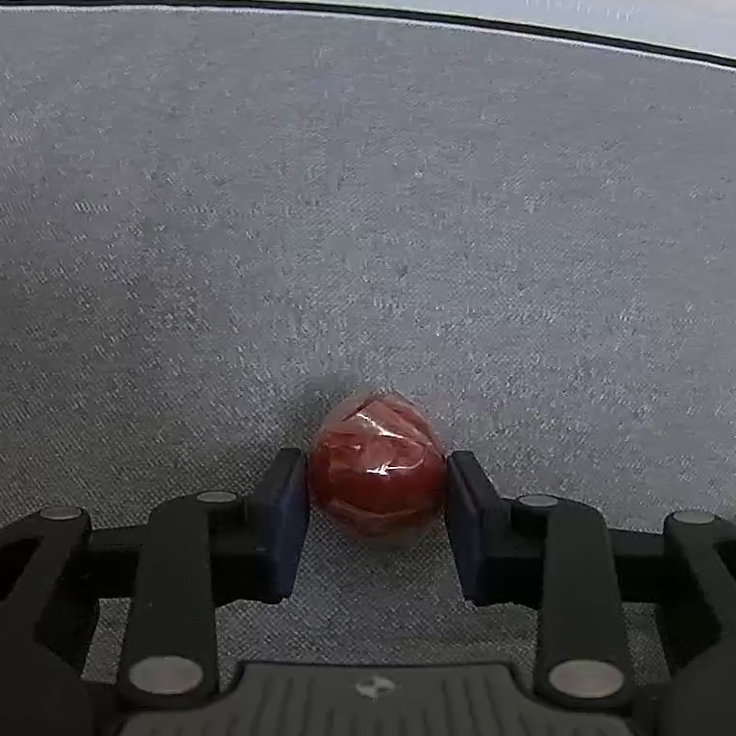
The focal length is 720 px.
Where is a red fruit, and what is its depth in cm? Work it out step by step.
Position in the image: (378, 456)
Edges: (376, 392), (376, 536)
Size in the image = 536 - 392 = 144 px
True size: about 3.1 cm
Distance from the camera = focal length * true size / size in the image = 720 * 3.1 / 144 = 15.5 cm
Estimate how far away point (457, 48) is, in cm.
23.8
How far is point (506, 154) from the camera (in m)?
0.221
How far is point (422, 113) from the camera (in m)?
0.224
